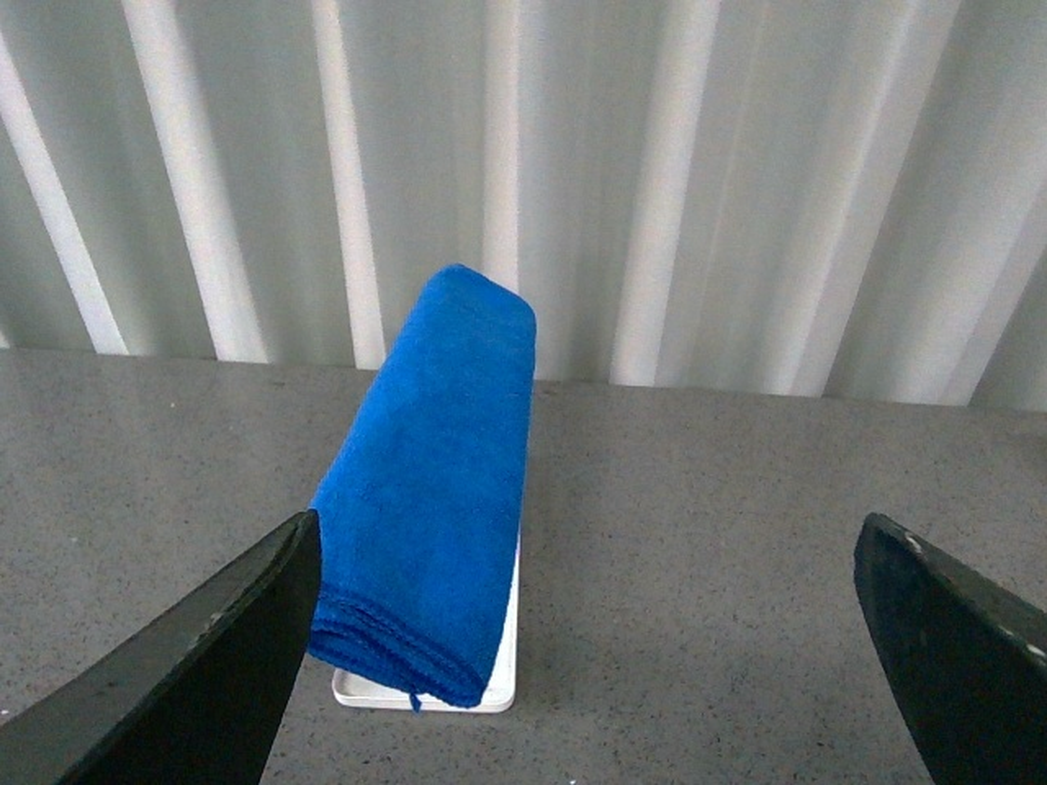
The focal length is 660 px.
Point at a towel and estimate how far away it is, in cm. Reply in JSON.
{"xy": [435, 483], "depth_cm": 30.9}
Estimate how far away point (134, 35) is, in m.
0.520
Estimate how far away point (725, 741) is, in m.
0.352
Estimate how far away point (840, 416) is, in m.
0.660
